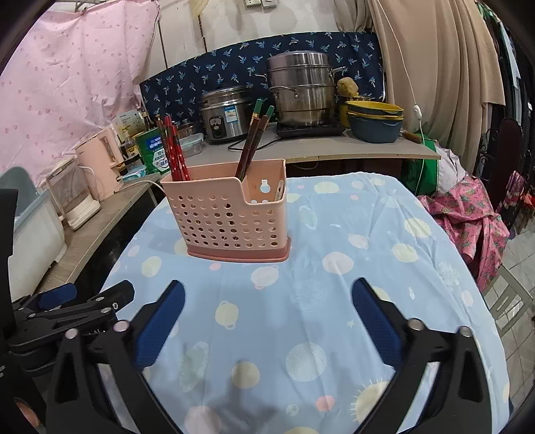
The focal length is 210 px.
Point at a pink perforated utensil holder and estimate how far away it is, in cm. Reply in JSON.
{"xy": [221, 223], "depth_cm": 29.6}
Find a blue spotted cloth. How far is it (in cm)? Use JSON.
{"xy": [268, 348], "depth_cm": 21.1}
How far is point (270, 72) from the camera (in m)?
0.66
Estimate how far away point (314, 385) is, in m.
0.17
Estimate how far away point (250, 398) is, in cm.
16.3
